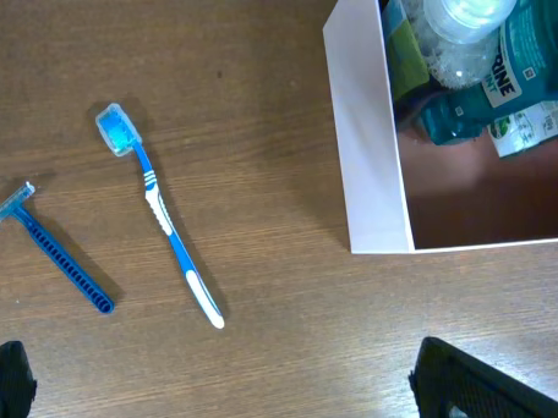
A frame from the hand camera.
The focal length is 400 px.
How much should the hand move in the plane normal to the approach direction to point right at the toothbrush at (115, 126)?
85 millimeters to the left and 4 millimeters up

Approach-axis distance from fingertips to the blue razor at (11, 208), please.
About 197 millimeters

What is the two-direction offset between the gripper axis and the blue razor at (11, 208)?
160 millimeters to the left and 49 millimeters down

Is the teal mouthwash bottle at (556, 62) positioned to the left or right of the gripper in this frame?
Right

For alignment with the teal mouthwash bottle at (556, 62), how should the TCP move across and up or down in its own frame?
175 millimeters to the right and 56 millimeters up

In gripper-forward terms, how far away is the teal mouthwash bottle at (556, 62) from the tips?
About 154 millimeters

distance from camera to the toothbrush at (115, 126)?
About 302 millimeters

